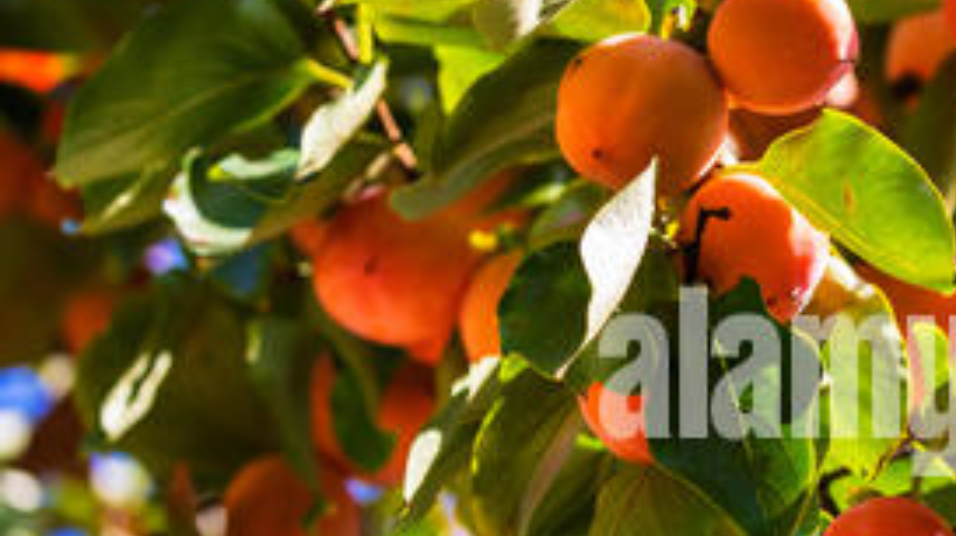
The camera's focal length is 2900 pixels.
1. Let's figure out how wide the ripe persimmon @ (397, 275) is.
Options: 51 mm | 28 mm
51 mm
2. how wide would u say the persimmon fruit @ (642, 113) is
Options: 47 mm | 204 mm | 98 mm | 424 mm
47 mm
